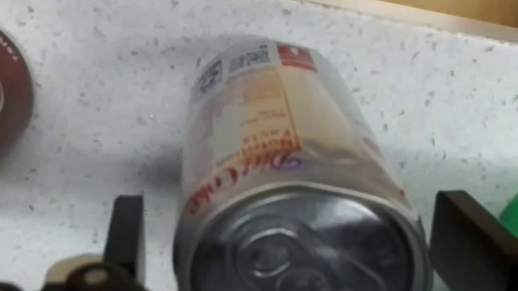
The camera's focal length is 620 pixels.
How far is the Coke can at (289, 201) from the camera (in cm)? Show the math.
Real size ≈ 5.4 cm
Edges: (181, 191), (416, 213)
Apparent size = √((416 − 181)² + (213 − 191)²) = 236 px
Depth = focal length × real size ÷ apparent size = 620 × 5.4 ÷ 236 = 14.2 cm
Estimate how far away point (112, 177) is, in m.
0.248
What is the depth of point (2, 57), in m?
0.206
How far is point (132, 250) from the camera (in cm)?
13.0
